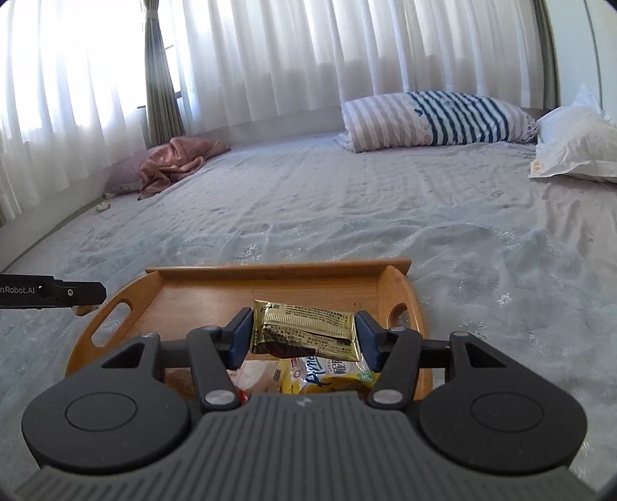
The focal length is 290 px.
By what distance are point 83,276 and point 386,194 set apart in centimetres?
66.1

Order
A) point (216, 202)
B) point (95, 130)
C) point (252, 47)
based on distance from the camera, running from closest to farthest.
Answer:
point (216, 202)
point (95, 130)
point (252, 47)

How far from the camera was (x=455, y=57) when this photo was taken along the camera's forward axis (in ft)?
3.766

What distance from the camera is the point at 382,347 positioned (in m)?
0.091

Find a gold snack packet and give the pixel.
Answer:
(307, 332)

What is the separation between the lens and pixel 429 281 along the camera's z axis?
0.304 metres

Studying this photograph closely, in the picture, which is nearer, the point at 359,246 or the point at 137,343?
the point at 137,343

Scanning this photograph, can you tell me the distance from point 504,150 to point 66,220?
1.799 m

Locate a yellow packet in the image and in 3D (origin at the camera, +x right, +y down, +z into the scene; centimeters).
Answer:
[328,372], at (1.7, 9.6, 20.4)

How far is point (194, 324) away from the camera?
0.306m

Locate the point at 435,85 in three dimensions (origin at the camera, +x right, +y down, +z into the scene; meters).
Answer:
(0.692, -0.862, 1.263)

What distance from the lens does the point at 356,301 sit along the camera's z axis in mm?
304

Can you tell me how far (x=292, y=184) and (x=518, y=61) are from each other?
1.536m

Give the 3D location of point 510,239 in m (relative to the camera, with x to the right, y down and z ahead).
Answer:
(0.296, -0.009, 0.341)

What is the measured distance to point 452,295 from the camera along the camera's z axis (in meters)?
0.279

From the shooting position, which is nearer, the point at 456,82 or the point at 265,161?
the point at 265,161

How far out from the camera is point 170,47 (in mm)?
1362

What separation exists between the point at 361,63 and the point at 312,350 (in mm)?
1564

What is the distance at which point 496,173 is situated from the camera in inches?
25.36
